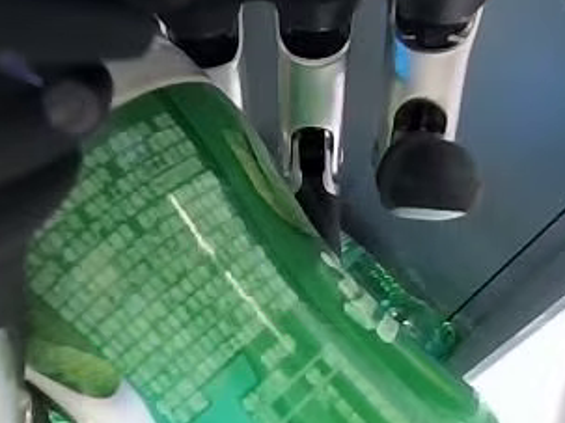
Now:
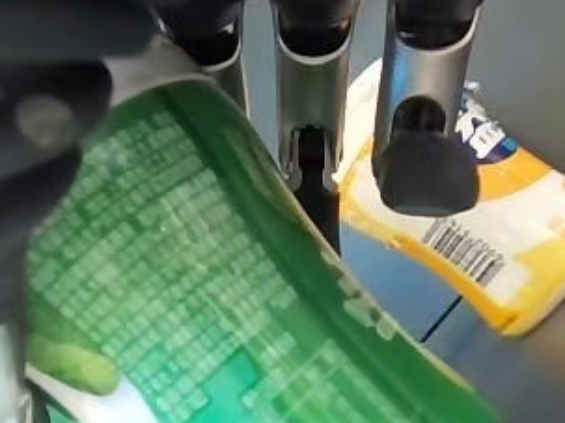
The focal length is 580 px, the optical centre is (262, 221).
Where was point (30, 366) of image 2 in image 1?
on the gripper
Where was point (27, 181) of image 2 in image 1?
on the gripper
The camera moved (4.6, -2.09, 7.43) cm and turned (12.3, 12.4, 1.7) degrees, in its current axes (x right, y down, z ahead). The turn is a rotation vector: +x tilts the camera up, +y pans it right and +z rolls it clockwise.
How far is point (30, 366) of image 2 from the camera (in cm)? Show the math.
Same point in image 1: it moves with the camera, so can't triangulate
Depth ≈ 9.1 cm
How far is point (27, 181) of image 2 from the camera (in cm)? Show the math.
Same point in image 1: it moves with the camera, so can't triangulate
Depth ≈ 6.5 cm
